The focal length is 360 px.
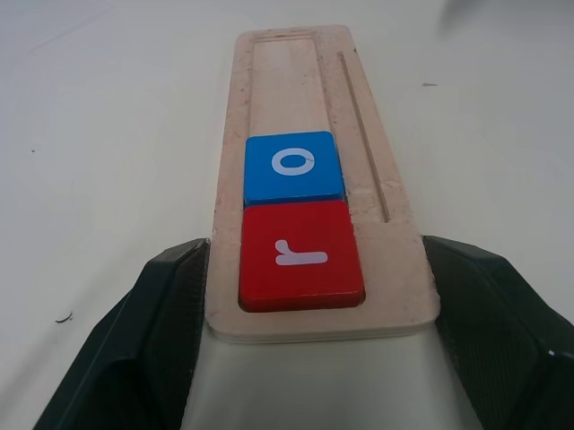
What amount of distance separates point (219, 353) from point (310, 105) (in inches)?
3.87

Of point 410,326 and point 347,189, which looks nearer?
point 410,326

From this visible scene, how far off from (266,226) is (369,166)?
4.3 centimetres

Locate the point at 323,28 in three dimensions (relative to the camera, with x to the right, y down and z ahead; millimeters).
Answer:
(18, -96, 178)

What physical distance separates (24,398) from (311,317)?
0.073m

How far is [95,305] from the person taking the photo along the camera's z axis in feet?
0.325

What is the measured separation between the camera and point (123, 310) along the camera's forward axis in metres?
0.067

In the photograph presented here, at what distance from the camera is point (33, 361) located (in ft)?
0.297

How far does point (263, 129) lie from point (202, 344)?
79 mm

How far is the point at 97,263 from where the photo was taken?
0.352ft

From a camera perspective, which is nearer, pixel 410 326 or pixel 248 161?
pixel 410 326

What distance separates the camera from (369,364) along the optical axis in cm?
8.4

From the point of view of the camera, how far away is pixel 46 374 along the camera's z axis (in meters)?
0.088

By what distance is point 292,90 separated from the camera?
14.7cm

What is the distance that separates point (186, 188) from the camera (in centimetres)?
12.8

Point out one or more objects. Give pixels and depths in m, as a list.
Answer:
- pale wooden tray (372,108): 0.135 m

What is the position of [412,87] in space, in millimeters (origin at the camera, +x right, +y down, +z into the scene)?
(56, -58, 157)

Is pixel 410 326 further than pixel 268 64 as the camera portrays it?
No
